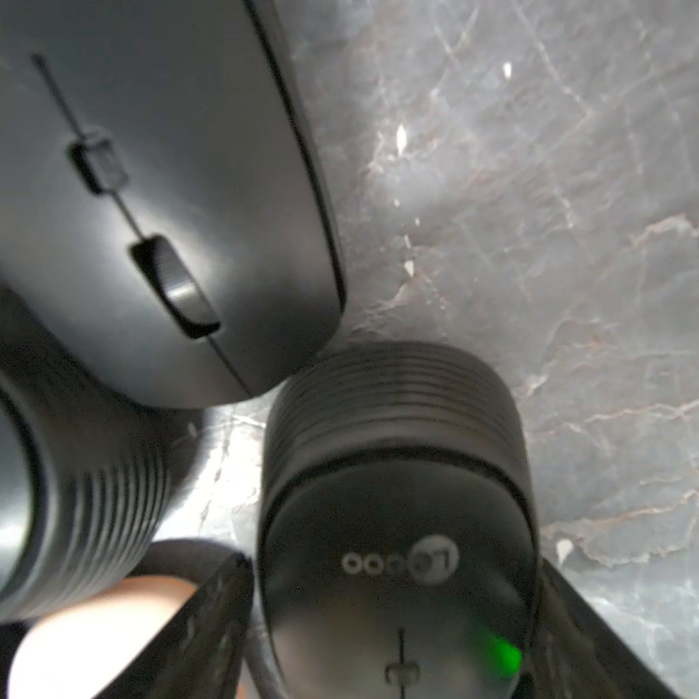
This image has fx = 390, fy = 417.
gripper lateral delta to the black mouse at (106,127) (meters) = left by 0.039
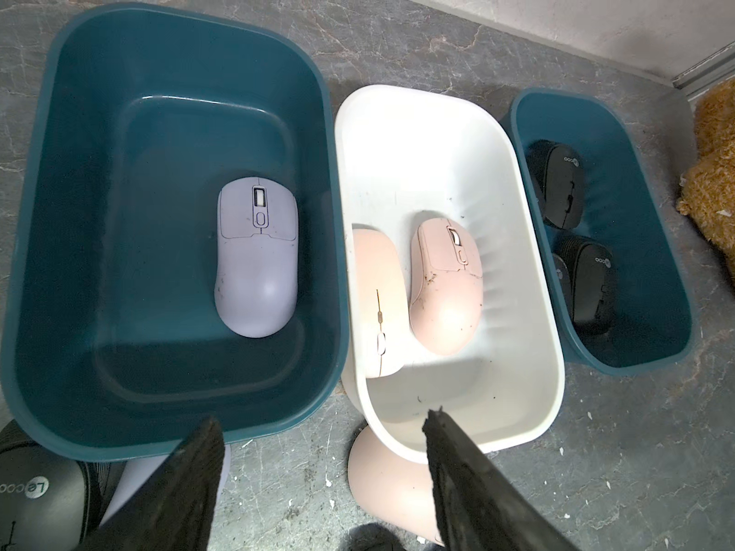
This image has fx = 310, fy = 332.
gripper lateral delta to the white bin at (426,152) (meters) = right by 0.096
